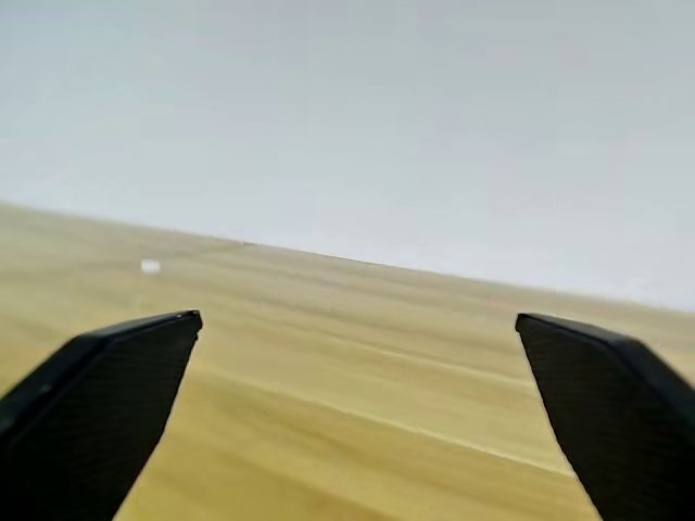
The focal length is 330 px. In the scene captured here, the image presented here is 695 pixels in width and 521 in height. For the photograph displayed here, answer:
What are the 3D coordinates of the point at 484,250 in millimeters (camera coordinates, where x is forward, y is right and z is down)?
(559, 225, -52)

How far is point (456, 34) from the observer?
1.493 feet

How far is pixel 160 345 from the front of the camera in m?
0.077

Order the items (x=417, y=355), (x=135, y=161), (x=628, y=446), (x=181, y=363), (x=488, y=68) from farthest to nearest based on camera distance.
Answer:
(x=135, y=161), (x=488, y=68), (x=417, y=355), (x=181, y=363), (x=628, y=446)

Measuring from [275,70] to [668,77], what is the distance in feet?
1.831

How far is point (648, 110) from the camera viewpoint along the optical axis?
44.8cm

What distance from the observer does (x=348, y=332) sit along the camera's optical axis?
35.0cm

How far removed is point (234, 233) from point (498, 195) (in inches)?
19.26

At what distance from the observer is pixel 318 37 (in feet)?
1.629

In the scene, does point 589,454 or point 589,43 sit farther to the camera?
point 589,43

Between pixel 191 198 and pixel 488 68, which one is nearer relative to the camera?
pixel 488 68

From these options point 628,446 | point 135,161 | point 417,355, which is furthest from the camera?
point 135,161

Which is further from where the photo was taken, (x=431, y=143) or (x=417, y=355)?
(x=431, y=143)

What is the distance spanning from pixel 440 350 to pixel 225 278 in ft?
1.037

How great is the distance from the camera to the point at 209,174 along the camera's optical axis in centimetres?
62.8

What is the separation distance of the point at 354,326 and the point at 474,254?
0.995ft

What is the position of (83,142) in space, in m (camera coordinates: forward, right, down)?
(0.656, -0.540, -0.277)

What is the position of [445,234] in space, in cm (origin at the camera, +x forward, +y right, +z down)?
(56.5, 16.0, -7.9)

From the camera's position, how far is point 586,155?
486 mm

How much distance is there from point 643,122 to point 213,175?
0.694m

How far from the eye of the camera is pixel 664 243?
1.646ft

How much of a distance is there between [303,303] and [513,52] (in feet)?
1.457

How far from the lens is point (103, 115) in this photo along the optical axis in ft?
2.057
